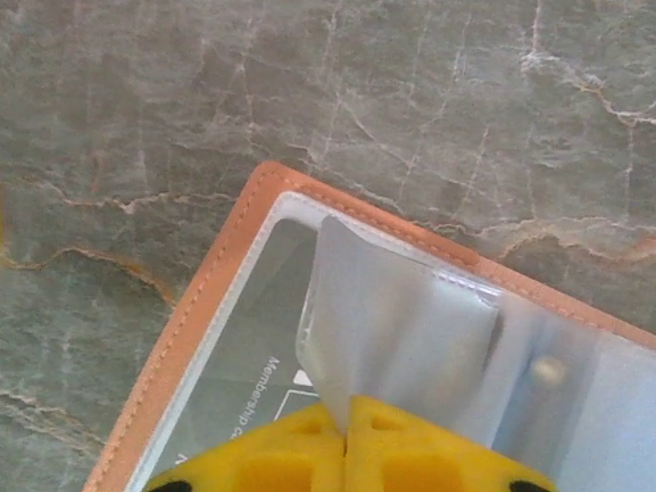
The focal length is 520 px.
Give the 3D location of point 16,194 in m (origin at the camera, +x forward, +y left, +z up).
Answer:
(0.149, 0.088, 0.015)

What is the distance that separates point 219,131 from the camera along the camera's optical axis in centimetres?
13.6

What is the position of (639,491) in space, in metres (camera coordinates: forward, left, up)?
(0.097, -0.059, -0.047)

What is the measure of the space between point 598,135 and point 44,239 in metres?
0.144

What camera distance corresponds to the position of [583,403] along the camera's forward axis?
0.336 feet

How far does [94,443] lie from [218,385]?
0.118 feet

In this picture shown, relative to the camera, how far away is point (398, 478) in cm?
7.2

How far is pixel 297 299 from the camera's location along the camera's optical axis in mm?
123

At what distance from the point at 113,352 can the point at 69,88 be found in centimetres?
7.7

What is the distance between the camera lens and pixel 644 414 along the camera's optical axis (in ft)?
0.323

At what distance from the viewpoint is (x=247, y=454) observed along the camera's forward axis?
0.072 m

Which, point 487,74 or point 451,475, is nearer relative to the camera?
point 451,475

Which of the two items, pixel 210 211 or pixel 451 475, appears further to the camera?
pixel 210 211

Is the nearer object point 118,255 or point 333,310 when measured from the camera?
point 333,310

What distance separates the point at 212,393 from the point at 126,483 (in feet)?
0.099

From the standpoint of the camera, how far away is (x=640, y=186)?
0.357ft

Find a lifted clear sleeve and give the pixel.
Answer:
[383, 328]

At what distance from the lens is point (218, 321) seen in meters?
0.128
